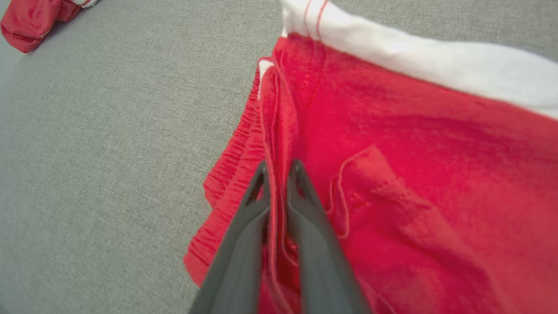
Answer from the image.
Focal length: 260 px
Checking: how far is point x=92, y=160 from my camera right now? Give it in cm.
21.2 cm
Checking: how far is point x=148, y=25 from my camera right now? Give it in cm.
25.6 cm
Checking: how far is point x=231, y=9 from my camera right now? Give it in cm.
22.8 cm
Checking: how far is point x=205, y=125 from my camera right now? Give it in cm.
18.7 cm
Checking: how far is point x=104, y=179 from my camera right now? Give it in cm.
20.1 cm
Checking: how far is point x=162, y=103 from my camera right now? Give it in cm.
20.8 cm
